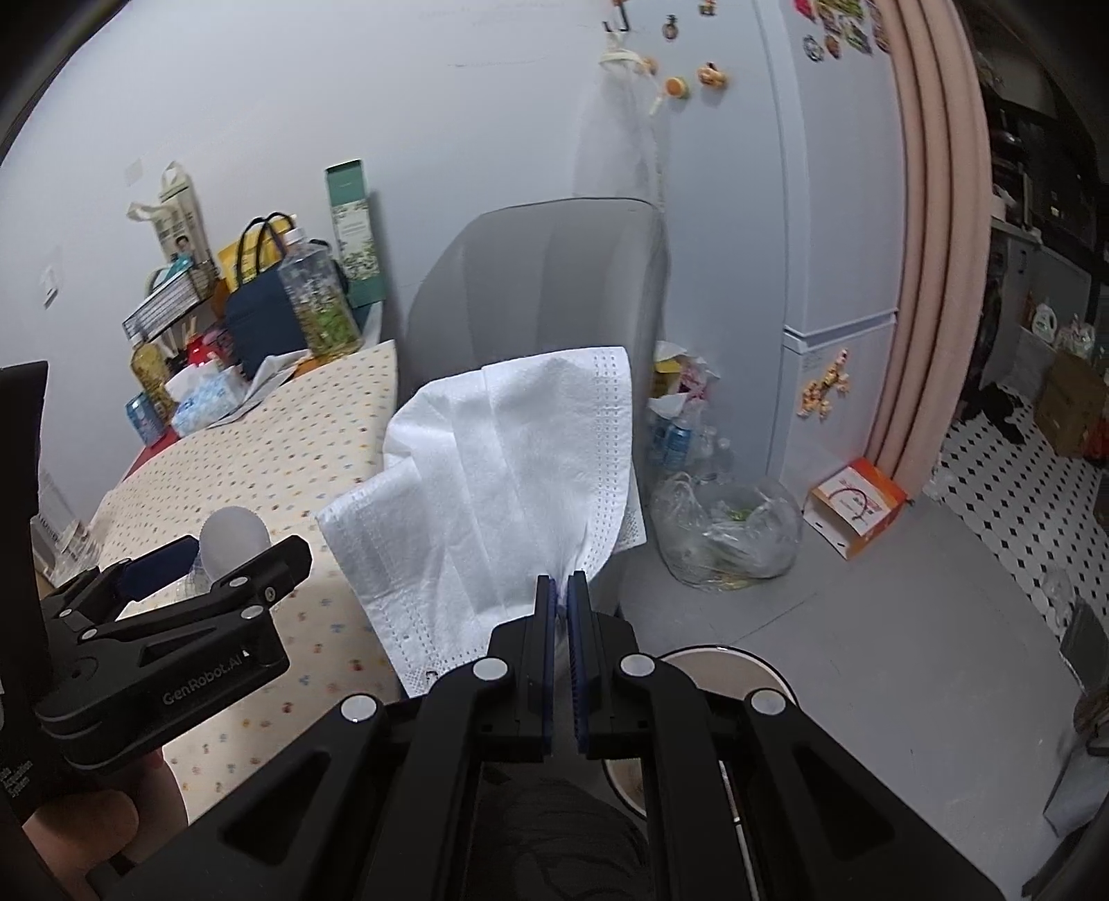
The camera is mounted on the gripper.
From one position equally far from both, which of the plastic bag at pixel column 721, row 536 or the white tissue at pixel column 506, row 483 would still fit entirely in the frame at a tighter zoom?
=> The white tissue.
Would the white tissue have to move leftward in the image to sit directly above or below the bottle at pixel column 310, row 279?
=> Yes.
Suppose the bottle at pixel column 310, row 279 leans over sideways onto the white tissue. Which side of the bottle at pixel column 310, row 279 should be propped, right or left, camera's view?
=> Right.
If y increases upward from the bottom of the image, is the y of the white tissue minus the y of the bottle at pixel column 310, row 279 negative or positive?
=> Negative.
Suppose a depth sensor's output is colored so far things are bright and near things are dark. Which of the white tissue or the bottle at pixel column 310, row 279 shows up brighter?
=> The bottle.
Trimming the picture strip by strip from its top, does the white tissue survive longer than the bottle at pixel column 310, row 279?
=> Yes.
